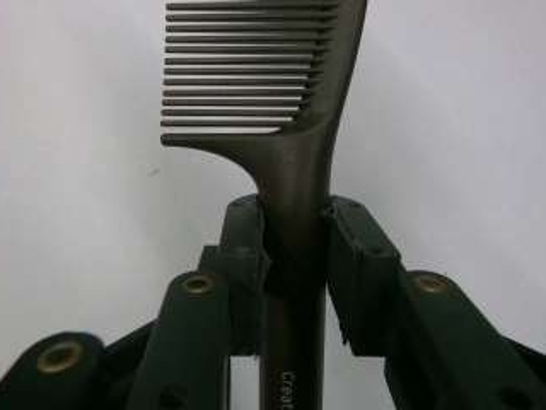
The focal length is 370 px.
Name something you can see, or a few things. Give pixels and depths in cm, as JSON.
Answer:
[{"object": "comb", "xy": [294, 161], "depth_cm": 7.9}]

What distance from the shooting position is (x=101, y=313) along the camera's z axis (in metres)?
0.164

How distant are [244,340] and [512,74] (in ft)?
0.716

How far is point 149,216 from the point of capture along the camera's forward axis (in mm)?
176

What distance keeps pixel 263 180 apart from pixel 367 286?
3.0 cm

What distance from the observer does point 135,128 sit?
187 mm

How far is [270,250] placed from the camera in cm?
8.5

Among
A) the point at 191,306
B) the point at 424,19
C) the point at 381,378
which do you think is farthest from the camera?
the point at 424,19

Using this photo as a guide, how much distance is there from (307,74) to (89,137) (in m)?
0.146

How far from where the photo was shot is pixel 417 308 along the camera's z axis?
0.062 metres

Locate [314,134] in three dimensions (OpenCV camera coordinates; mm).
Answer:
(9, -15, 78)

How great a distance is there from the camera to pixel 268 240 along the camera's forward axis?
0.278ft

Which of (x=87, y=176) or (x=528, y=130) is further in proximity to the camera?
(x=528, y=130)

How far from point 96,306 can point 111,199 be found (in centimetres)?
5.0

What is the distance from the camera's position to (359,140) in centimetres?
19.3

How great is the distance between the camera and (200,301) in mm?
62

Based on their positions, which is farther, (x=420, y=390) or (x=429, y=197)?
(x=429, y=197)

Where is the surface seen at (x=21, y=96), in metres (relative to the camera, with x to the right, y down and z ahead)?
(-0.131, -0.056, 0.187)
